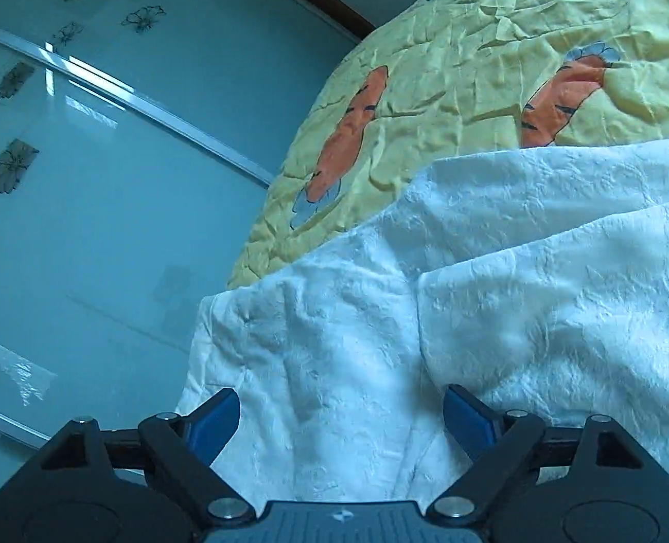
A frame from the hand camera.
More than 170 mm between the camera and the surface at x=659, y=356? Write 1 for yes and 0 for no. 0
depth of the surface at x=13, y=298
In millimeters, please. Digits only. 569
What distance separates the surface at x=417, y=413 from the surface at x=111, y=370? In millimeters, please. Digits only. 721
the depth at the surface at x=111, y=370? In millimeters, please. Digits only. 673
